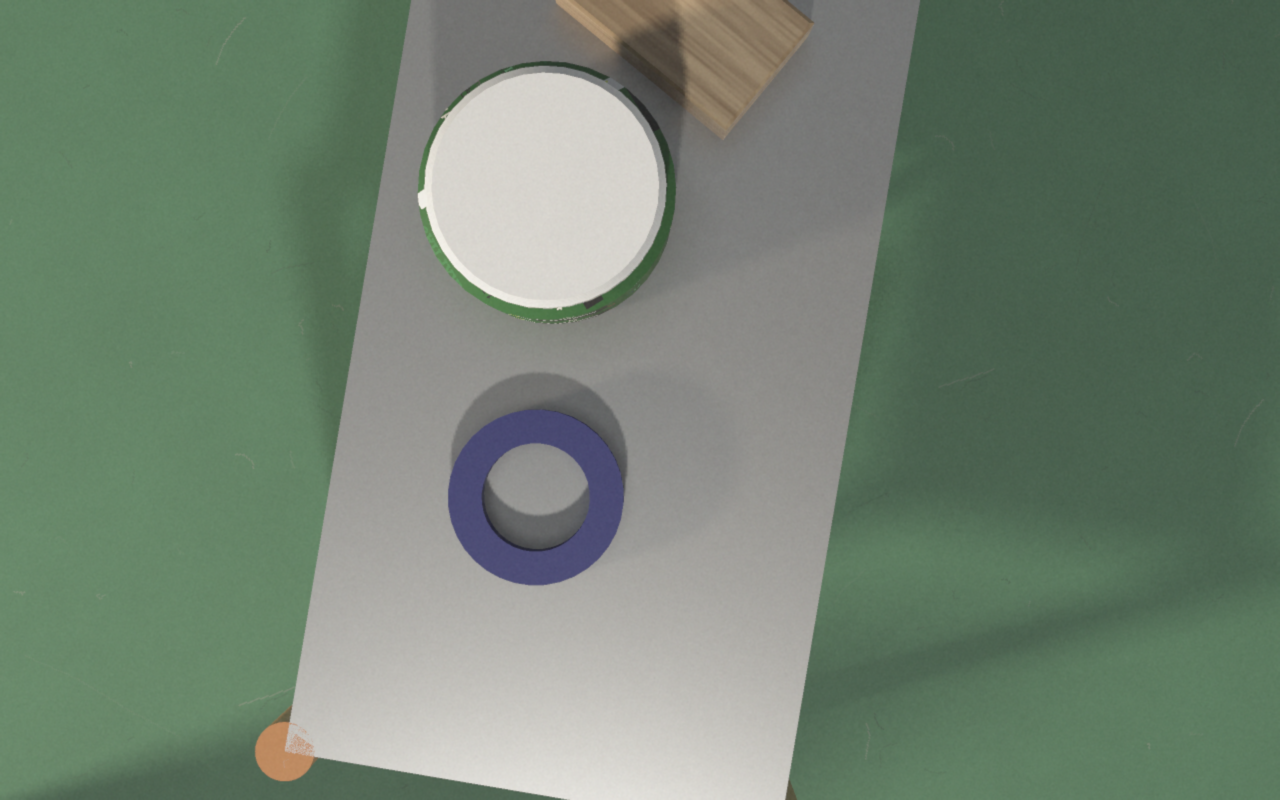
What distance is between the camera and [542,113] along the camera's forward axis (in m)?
1.05

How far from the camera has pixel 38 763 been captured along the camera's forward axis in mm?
1590

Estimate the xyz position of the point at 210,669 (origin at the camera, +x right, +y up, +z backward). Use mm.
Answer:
(-176, -110, -1590)

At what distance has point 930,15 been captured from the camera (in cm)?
158.9

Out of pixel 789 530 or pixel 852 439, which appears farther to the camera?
pixel 852 439

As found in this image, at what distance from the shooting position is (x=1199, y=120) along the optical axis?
5.213 ft

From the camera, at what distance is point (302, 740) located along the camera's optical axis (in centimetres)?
116.4

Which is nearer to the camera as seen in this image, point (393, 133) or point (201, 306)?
point (393, 133)

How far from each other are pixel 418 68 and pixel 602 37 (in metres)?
0.06

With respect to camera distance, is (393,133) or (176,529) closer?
(393,133)

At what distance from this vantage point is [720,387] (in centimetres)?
116.4

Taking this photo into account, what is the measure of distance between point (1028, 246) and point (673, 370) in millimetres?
454

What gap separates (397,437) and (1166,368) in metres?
0.51

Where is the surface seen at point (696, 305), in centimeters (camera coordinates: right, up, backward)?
(1.7, 2.8, -116.4)

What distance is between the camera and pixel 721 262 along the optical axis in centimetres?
116.4

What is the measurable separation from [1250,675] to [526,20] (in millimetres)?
560

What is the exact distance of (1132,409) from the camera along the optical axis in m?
1.59
